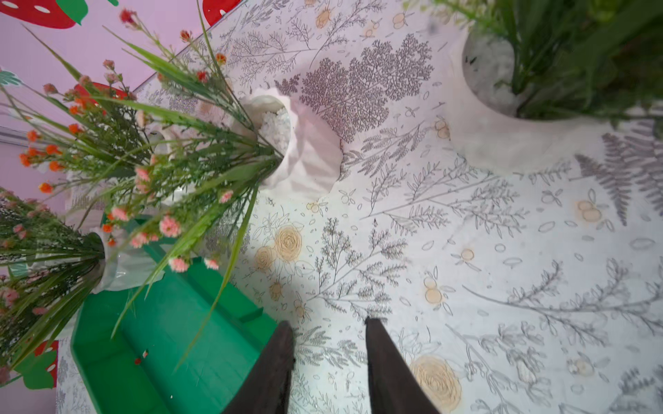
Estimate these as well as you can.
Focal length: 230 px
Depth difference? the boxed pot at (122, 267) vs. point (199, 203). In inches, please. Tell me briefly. By about 6.9 in.
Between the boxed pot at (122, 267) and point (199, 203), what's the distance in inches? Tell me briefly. Somewhere around 11.0 in.
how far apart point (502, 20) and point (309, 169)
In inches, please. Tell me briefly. 5.7 in
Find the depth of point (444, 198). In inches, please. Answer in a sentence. It's roughly 7.9 in from the lens.
